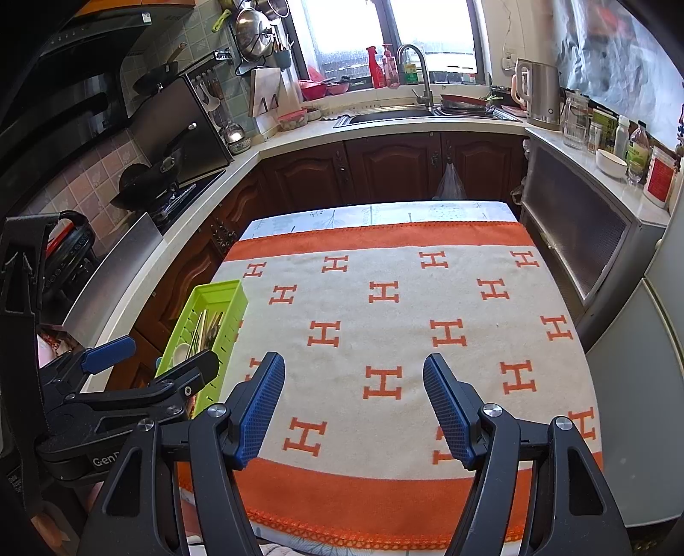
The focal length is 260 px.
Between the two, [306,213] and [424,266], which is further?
[306,213]

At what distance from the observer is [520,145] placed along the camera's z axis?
76.2 centimetres

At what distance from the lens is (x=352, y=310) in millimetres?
400

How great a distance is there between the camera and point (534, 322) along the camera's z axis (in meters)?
0.318

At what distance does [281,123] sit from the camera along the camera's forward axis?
1.101 meters

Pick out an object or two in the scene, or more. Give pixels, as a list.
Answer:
- lime-green utensil tray (232, 295)

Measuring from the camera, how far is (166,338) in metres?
0.508

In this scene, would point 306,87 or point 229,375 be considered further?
point 306,87

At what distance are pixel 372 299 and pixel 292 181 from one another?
0.829 meters

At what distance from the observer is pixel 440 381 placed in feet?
0.323

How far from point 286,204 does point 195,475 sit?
117.4 cm

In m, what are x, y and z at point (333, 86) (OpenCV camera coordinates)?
(-0.116, -1.164, 1.126)

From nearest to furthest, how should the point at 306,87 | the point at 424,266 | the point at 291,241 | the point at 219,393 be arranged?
1. the point at 219,393
2. the point at 424,266
3. the point at 291,241
4. the point at 306,87

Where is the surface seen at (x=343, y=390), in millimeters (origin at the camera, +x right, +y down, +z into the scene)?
(-13, 121, 315)

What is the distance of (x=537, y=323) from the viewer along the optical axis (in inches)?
12.41

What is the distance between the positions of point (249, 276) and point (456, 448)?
0.507 metres

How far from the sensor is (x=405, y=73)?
3.377ft

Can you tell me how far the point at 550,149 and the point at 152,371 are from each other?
128.8cm
